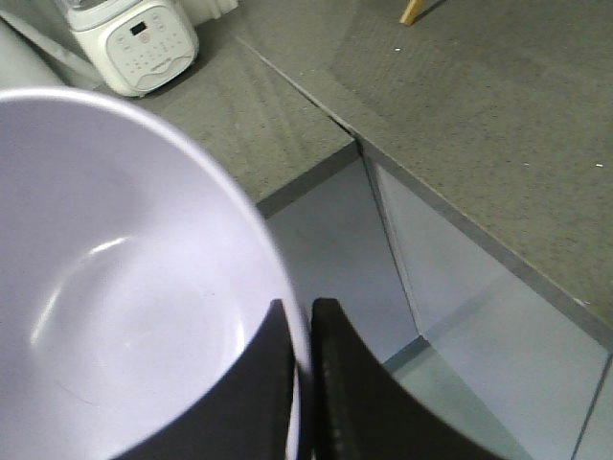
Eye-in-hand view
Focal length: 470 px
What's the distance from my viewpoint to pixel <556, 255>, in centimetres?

I'd say 47.0cm.

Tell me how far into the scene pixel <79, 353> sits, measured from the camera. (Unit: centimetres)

Looks like 15.9cm.

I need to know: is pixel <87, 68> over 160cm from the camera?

no

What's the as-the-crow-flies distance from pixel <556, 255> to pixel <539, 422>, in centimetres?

About 44.3cm.

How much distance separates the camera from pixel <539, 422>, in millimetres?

Its depth is about 771mm.

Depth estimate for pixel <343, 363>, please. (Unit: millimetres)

Approximately 85mm.

